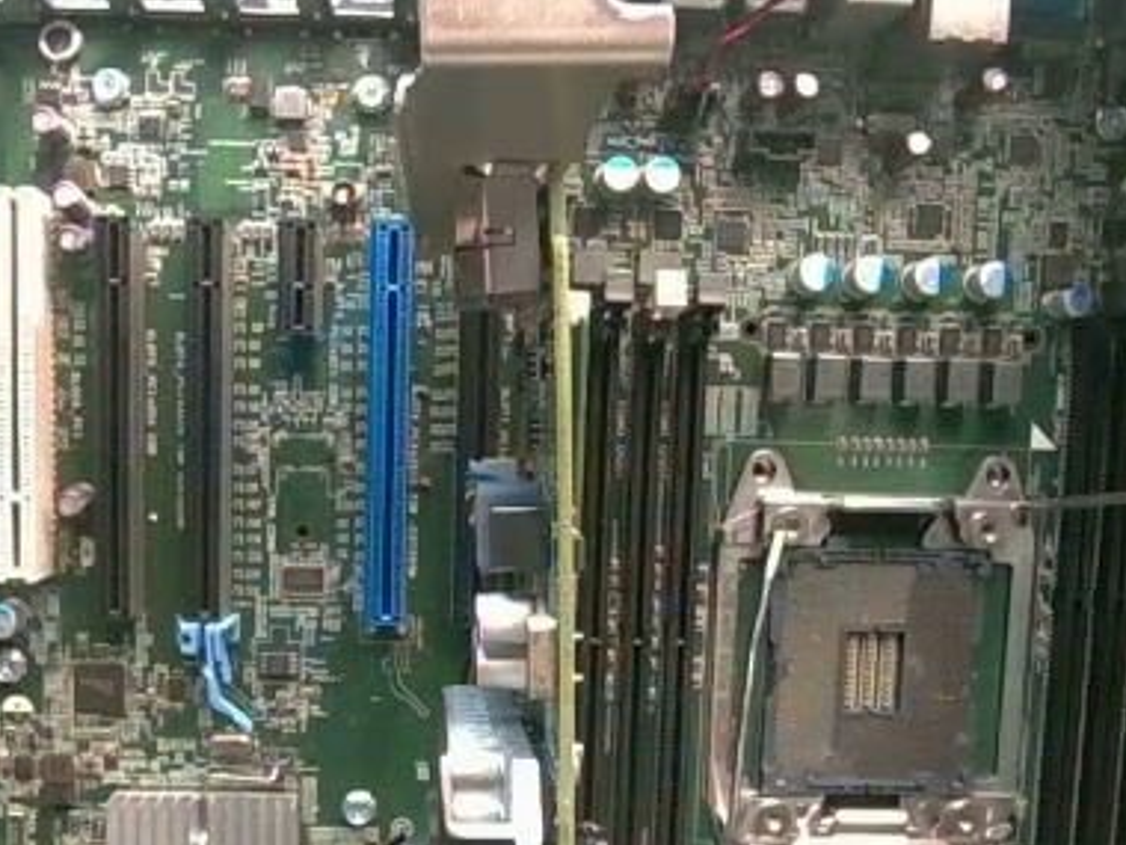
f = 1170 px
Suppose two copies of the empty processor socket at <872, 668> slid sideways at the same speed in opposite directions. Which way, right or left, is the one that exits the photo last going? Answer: Left
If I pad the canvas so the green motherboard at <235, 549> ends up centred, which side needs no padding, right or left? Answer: Right
